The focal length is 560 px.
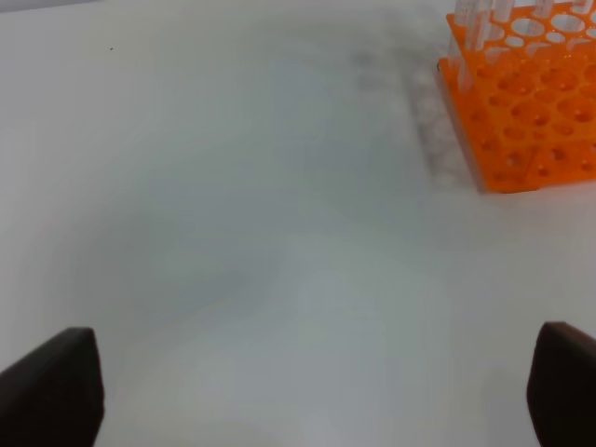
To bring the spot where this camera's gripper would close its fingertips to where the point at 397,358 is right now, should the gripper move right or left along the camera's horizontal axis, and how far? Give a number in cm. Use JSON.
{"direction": "right", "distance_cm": 5.3}

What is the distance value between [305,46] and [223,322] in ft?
1.019

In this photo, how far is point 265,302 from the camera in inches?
14.53

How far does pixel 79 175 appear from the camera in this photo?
44.9 cm

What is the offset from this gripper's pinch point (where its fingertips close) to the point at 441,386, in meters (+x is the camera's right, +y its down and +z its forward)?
(0.077, 0.063, 0.205)

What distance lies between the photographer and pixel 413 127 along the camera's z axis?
475mm

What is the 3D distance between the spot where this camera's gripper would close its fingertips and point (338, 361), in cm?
22.4

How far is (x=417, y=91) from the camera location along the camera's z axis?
0.505m

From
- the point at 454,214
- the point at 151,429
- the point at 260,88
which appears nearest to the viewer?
the point at 151,429

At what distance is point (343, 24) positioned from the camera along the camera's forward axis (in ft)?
1.886

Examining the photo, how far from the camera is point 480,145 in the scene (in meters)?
0.437

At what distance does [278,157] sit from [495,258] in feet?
0.601

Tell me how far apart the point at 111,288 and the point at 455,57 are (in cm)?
32.9

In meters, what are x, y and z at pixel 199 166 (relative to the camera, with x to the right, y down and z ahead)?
(-0.083, -0.048, 0.452)

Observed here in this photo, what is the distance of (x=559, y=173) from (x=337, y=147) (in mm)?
168

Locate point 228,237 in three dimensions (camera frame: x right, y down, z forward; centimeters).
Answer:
(-5.4, 0.8, 40.4)

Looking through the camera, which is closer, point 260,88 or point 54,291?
point 54,291

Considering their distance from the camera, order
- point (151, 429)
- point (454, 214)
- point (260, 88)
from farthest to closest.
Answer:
point (260, 88), point (454, 214), point (151, 429)

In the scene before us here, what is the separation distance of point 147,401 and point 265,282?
4.08 inches

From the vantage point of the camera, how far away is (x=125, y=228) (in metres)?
0.412

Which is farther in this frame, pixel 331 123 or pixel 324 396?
pixel 331 123

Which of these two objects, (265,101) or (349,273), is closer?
(349,273)

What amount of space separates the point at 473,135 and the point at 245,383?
0.261m

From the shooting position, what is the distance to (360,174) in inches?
17.38

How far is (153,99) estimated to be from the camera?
1.668 feet

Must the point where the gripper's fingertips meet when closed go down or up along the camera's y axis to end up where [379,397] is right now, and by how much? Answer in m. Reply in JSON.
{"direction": "down", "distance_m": 0.068}

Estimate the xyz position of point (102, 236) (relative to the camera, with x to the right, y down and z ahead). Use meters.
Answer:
(-0.144, 0.007, 0.409)
